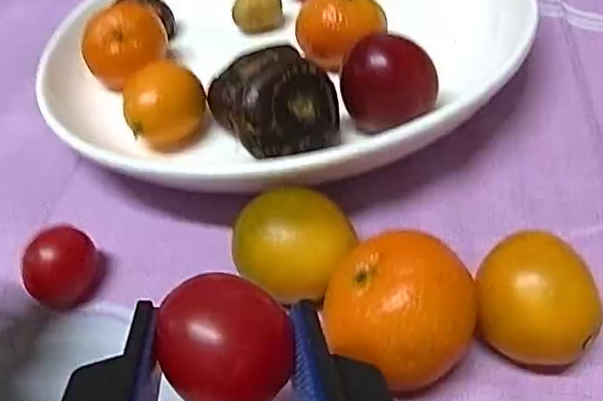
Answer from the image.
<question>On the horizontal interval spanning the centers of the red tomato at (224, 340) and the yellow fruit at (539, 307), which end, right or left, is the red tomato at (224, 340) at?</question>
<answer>left</answer>
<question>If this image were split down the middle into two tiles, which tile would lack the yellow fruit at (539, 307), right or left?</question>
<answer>left</answer>
